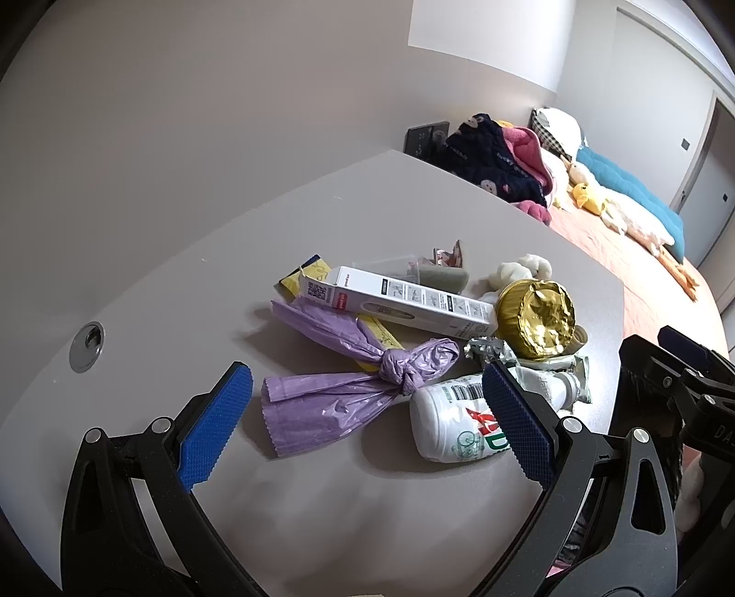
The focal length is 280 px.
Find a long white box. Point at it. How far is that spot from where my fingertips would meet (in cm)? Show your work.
Where the fingertips would meet: at (367, 366), depth ~ 13.1 cm
Long white box: at (394, 301), depth ~ 21.6 cm
Forward = object depth - fingertip depth = 21.6 - 13.1 = 8.5 cm
Right of the fingertips ~ 2.0 cm
Down from the fingertips ~ -2.8 cm
Straight-line distance = sqrt(forward**2 + right**2 + down**2) = sqrt(8.5**2 + 2.0**2 + (-2.8)**2) = 9.2 cm
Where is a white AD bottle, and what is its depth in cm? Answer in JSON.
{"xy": [453, 422], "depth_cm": 15.6}
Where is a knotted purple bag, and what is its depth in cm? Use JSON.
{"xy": [348, 381], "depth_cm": 18.0}
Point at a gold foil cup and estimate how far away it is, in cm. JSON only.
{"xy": [540, 318], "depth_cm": 20.7}
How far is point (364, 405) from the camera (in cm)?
17.7
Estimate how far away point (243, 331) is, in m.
0.229
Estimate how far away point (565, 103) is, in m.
1.691
